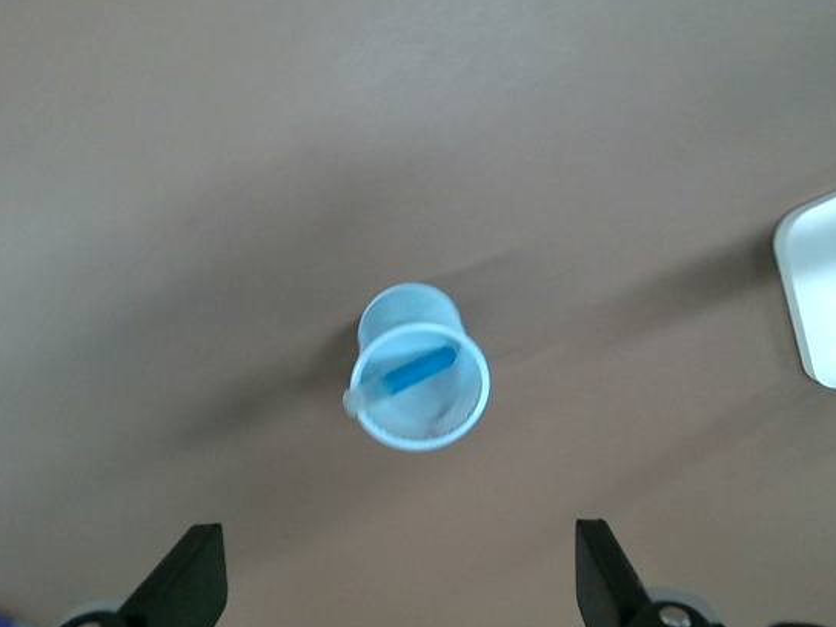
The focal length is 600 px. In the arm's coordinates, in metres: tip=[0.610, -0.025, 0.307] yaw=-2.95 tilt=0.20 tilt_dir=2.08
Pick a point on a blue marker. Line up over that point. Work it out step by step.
Blue marker: pixel (403, 374)
Spot straight below the gripper: (395, 269)
Error right in the image: about 0.004 m
Error up in the image: about -0.074 m
Image right, in the arm's axes = (cos(yaw), sin(yaw)) = (cos(-2.95), sin(-2.95)) = (-0.982, -0.190)
Image up, in the arm's axes = (-sin(yaw), cos(yaw)) = (0.190, -0.982)
Move = error right * image right + error up * image up = 0.004 * (-0.982, -0.190) + (-0.074) * (0.190, -0.982) = (-0.018, 0.072) m
Target = tip + move = (0.610, -0.025) + (-0.018, 0.072) = (0.592, 0.047) m
Length of the move = sqrt((-0.018)^2 + 0.072^2) = 0.074 m
Lined up to begin with (within 0.02 m)? 0.074 >= 0.02, so no
